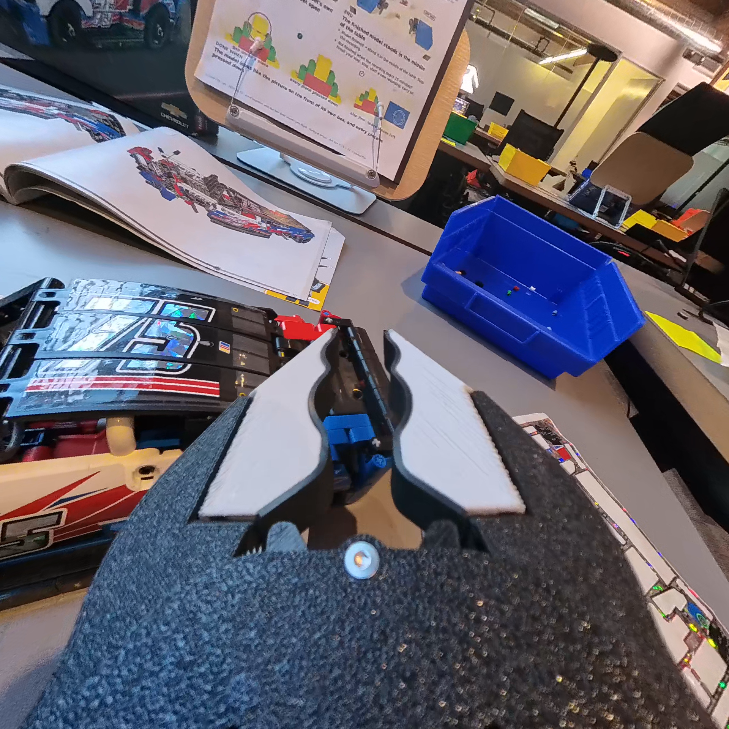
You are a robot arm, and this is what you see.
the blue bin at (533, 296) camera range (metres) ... 0.54
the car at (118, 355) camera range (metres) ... 0.11
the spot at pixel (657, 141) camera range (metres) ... 1.32
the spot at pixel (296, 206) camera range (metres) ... 0.45
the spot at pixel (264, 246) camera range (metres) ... 0.34
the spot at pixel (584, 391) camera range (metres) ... 0.37
